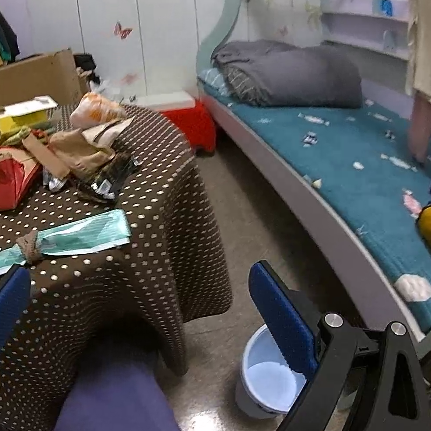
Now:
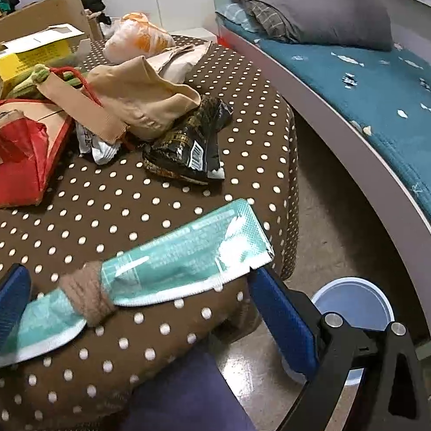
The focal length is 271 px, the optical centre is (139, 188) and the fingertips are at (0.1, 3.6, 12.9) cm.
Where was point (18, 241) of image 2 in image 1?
[0, 229]
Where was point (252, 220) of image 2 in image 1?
[123, 220]
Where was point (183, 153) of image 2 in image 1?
[96, 185]
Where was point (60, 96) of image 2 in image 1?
[34, 148]
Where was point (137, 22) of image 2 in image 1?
[92, 100]
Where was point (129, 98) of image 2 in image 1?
[73, 153]
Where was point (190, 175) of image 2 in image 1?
[97, 197]
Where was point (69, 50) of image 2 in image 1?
[46, 117]
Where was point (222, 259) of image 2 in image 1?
[101, 238]
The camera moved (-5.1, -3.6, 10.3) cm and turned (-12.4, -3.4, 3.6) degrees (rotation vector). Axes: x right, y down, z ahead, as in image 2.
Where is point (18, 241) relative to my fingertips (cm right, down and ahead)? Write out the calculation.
Match in image 1: (0, 229)
Lens distortion: large, but it mostly cancels out here
Corrected for the turn = (0, 229) rotated by (12.4, 3.4, -3.6) degrees = (22, 178)
Parallax in y = 178 - 241 = -63 px
Pixels from centre = 178 - 188 = -10 px
Depth = (focal length · move down - pixels from centre · move ahead) / parallax = (271 · (-3.6) - (-10) · 10.3) / (-63) = (-975.6 - (-103)) / (-63) = -872.6 / (-63) = 13.9 cm
Right of the camera ≈ -6.8 cm
Down from the camera ≈ 3.0 cm
From the fingertips = (right, down, depth) - fingertips = (-6.8, 3.0, 13.9) - (0.1, 3.6, 12.9) = (-6.9, -0.6, 1.0) cm
Between the fingers? no
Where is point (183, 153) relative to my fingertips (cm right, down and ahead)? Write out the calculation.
Match in image 1: (96, 185)
Lens distortion: small
Corrected for the turn = (96, 185) rotated by (12.4, 3.4, -3.6) degrees = (110, 128)
Parallax in x = 110 - 183 = -73 px
Pixels from centre = 110 - 139 = -29 px
Depth = (focal length · move right - pixels from centre · move ahead) / parallax = (271 · (-5.1) - (-29) · 10.3) / (-73) = (-1382.1 - (-298.7)) / (-73) = -1083.4 / (-73) = 14.8 cm
Right of the camera = (x - centre x) · depth / focal length = (183 - 139) · 14.8 / 271 = 2.4 cm
Down from the camera = (y - centre y) · depth / focal length = (153 - 188) · 14.8 / 271 = -1.9 cm
From the fingertips = (right, down, depth) - fingertips = (2.4, -1.9, 14.8) - (0.1, 3.6, 12.9) = (2.3, -5.5, 1.9) cm
Between the fingers? no
